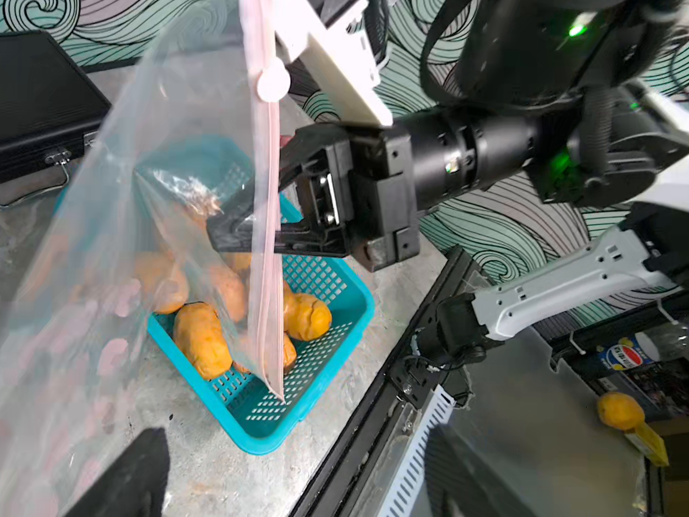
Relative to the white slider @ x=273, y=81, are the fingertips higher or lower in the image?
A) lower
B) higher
A) lower
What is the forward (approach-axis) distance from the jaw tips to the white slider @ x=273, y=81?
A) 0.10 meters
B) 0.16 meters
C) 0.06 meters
A) 0.10 meters
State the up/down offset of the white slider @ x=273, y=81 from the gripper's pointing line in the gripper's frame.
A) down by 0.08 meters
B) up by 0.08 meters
B) up by 0.08 meters
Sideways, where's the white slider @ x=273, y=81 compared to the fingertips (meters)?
left by 0.01 meters
